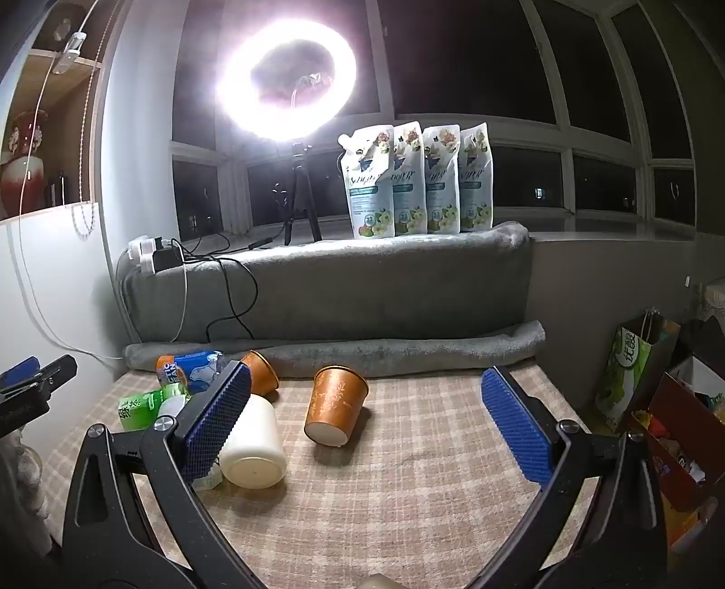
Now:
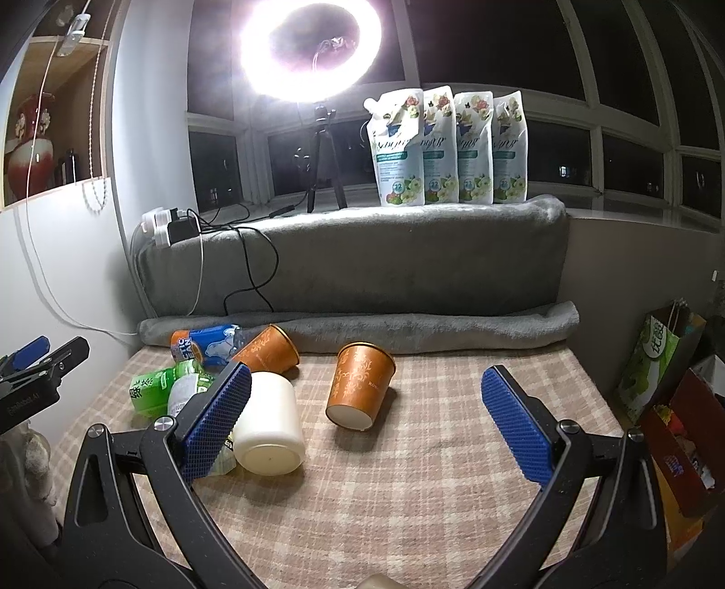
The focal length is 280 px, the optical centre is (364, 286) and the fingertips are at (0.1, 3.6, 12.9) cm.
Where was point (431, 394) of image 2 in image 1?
[403, 412]
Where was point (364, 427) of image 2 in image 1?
[341, 444]
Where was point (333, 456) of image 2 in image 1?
[313, 471]
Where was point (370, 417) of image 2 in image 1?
[346, 433]
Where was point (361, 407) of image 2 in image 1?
[337, 424]
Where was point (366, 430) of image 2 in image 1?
[342, 446]
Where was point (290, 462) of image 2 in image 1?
[273, 476]
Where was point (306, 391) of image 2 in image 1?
[286, 413]
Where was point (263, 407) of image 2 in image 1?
[247, 423]
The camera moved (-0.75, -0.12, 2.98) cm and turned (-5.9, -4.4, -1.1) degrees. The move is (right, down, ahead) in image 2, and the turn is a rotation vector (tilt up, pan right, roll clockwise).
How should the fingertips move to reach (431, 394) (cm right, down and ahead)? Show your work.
Match in image 1: (403, 412)
Lens distortion: too large to triangulate
Depth by eye ≈ 32.8 cm
Right of the camera ≈ 8.5 cm
Down from the camera ≈ 13.7 cm
From the fingertips = (right, down, depth) - fingertips = (8.5, 13.7, 32.8) - (0.1, 3.6, 12.9) = (8.4, 10.1, 19.9) cm
Would closing now pinch that exact spot? no
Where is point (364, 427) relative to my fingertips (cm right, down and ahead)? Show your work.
Match in image 1: (341, 444)
Lens distortion: too large to triangulate
Depth by eye ≈ 27.9 cm
Right of the camera ≈ 0.0 cm
Down from the camera ≈ 15.5 cm
From the fingertips = (right, down, depth) - fingertips = (0.0, 15.5, 27.9) - (0.1, 3.6, 12.9) = (-0.1, 11.9, 15.0) cm
Would closing now pinch that exact spot? no
